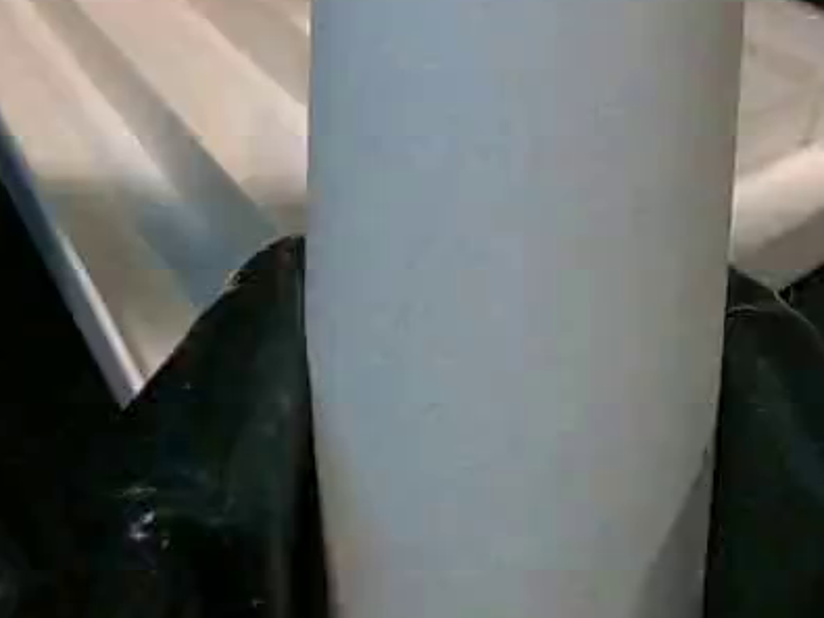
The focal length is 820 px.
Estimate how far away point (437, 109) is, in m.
0.07
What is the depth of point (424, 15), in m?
0.07
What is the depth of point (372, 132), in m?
0.07
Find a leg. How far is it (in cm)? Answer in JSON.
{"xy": [518, 205], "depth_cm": 7.0}
